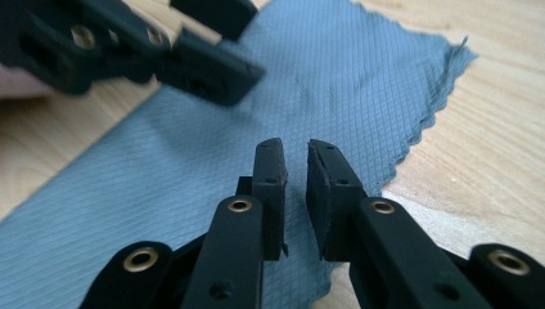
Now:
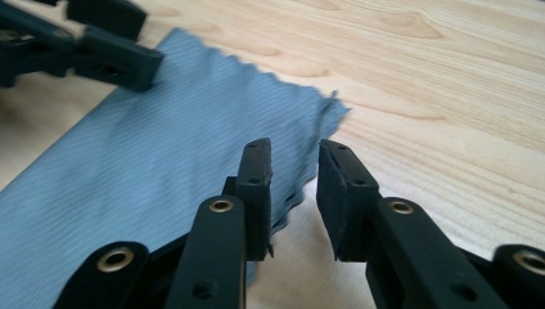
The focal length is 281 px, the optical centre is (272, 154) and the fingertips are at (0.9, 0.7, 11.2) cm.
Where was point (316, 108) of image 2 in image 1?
[444, 53]
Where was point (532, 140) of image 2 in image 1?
out of view
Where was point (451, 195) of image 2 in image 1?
out of view
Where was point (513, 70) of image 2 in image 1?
out of view
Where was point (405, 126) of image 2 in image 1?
[530, 78]
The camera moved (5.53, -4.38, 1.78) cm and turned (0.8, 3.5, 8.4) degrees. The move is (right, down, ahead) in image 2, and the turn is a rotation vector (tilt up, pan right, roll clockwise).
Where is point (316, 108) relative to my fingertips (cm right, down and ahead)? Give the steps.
In image 1: (444, 53)
Lens distortion: small
Without the rotation = (444, 53) rotated by (-0.8, -3.5, -8.4) degrees = (405, 39)
Parallax in x = 405 - 316 = 89 px
Pixels from centre = 405 - 272 = 133 px
Depth = (focal length * move right - pixels from centre * move ahead) / parallax = (281 * 5.53 - 133 * 1.78) / 89 = (1553.93 - 236.74) / 89 = 1317.19 / 89 = 14.8 cm
Right of the camera = (x - centre x) * depth / focal length = (316 - 272) * 14.8 / 281 = 2.3 cm
Down from the camera = (y - centre y) * depth / focal length = (108 - 154) * 14.8 / 281 = -2.4 cm
Offset = (right, down, depth) - fingertips = (2.3, -2.4, 14.8) - (0.9, 0.7, 11.2) = (1.4, -3.1, 3.6) cm
Between the fingers? no
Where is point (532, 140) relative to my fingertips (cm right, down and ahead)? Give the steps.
In image 1: out of view, so can't triangulate
Depth ~ 13.1 cm
Right of the camera ~ 12.3 cm
Down from the camera ~ -0.6 cm
Offset = (right, down, depth) - fingertips = (12.3, -0.6, 13.1) - (0.9, 0.7, 11.2) = (11.4, -1.3, 1.9) cm
Between the fingers? no
